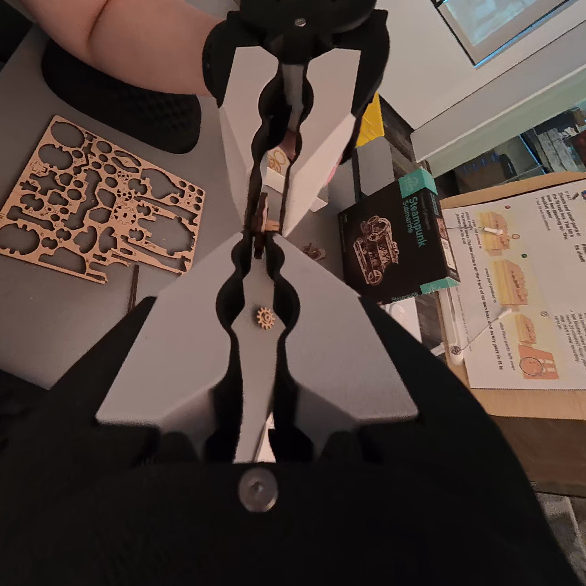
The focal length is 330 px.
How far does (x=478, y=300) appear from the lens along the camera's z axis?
0.503 metres

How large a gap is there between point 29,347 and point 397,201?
512 mm

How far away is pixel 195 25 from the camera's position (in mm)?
286

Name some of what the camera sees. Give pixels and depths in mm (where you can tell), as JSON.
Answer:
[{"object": "punched wooden sheet", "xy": [92, 199], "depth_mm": 315}, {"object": "small wooden gear", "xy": [265, 318]}]

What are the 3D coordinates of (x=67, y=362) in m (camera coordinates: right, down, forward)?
(-0.196, 0.057, 0.272)

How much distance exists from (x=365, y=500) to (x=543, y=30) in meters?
3.937

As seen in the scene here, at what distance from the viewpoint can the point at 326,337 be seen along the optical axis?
0.085 m

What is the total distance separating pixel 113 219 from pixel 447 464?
35.6cm

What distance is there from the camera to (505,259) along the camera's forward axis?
0.509 meters

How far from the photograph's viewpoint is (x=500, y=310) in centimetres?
48.9

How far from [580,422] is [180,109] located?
2.858m

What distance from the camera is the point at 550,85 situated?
105.67 inches

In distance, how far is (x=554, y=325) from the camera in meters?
0.459

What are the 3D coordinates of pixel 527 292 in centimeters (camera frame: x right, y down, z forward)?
(31.4, -0.7, 48.3)

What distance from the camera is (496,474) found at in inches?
2.46
